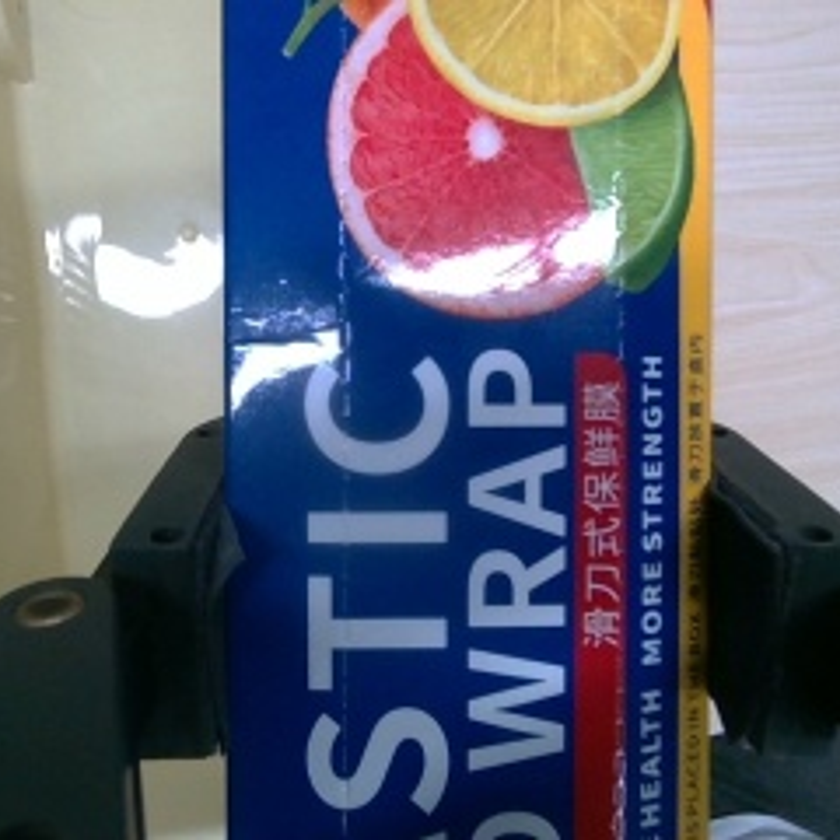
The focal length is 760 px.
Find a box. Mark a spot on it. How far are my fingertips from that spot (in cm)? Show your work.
Where the fingertips would meet: at (443, 470), depth ~ 11.4 cm
Box: at (460, 460), depth ~ 8.5 cm
Forward = object depth - fingertip depth = 8.5 - 11.4 = -2.9 cm
Right of the fingertips ~ -0.1 cm
Down from the fingertips ~ -0.3 cm
Total distance = sqrt(forward**2 + right**2 + down**2) = sqrt((-2.9)**2 + (-0.1)**2 + (-0.3)**2) = 2.9 cm
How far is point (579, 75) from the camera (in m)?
0.08
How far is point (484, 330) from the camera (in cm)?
8.5
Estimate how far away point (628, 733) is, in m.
0.09
